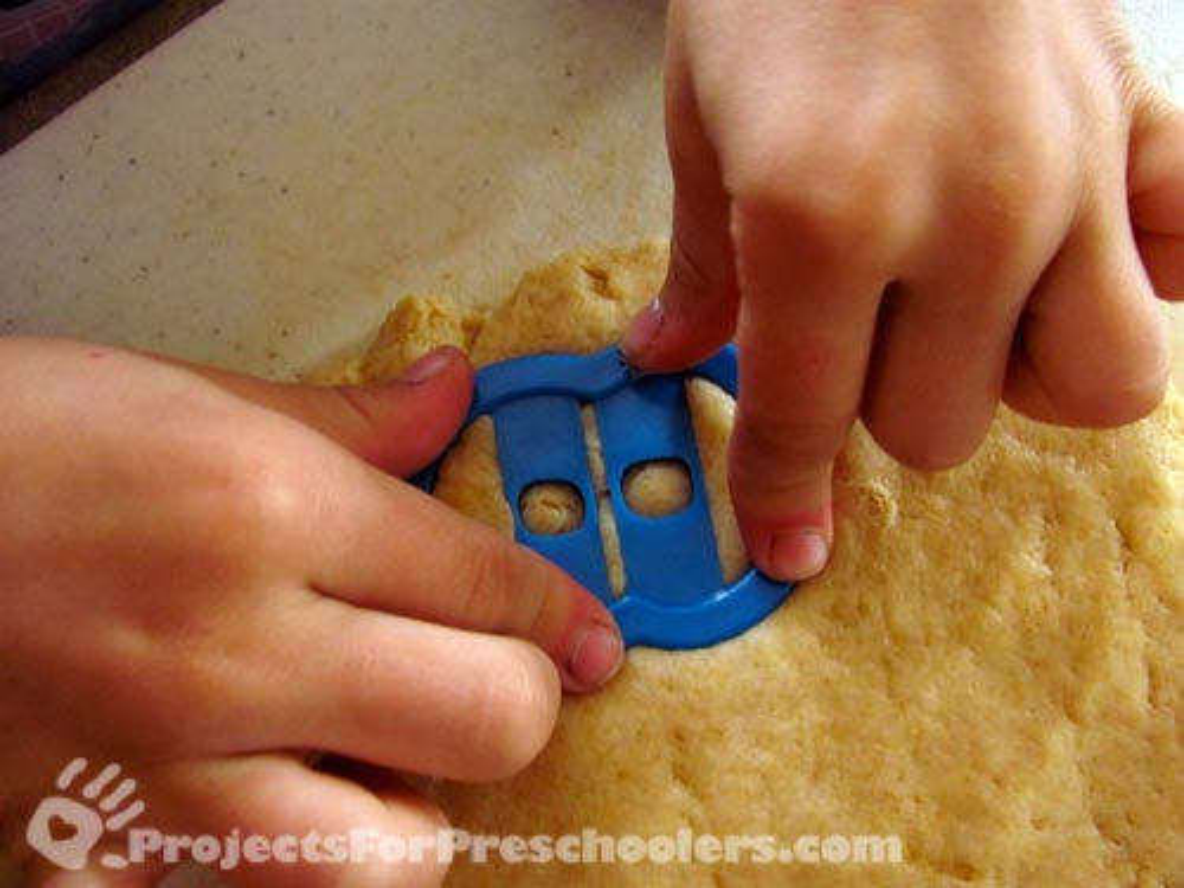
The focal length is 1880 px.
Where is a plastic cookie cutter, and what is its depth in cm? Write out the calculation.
Location: (631, 441)
Edge pixels: (526, 361), (730, 635)
Size in pixels = sqrt((730 - 526)^2 + (635 - 361)^2) = 342 px
Physical size ≈ 5.3 cm
Distance from the camera = focal length * physical size / size in pixels = 1880 * 5.3 / 342 = 29.1 cm
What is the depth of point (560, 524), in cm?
29.0
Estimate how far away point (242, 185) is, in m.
0.335
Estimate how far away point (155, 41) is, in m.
0.355
